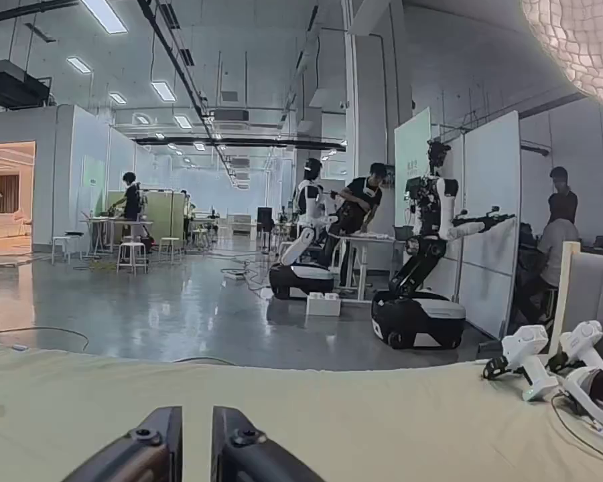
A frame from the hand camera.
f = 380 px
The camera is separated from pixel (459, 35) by 6.23 meters.
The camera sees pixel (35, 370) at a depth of 0.74 meters.
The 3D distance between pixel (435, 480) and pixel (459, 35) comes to 7.62 meters.
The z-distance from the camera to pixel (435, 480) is 0.54 meters.
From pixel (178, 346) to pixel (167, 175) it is 5.15 meters.
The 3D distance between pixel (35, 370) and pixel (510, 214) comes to 2.92 meters.
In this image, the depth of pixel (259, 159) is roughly 6.92 meters.
